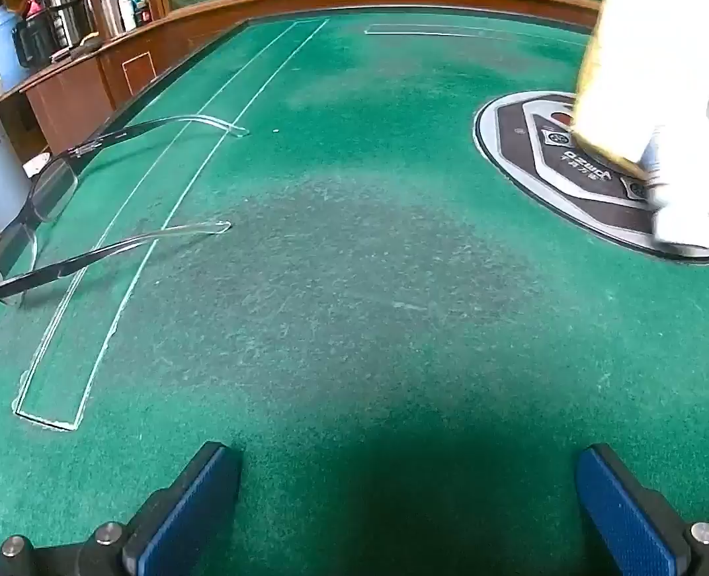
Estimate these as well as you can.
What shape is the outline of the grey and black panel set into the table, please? It appears to be round or oval.
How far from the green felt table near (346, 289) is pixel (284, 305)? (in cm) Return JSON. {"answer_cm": 2.4}
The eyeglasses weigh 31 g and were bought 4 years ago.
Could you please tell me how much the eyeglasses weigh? 31 g
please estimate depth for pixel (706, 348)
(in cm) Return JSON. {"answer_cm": 11.9}
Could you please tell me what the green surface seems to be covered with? It seems to be covered with felt.
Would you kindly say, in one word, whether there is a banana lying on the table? No
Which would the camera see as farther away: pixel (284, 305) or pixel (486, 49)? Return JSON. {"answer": "pixel (486, 49)"}
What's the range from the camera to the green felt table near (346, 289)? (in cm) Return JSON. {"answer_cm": 15.5}
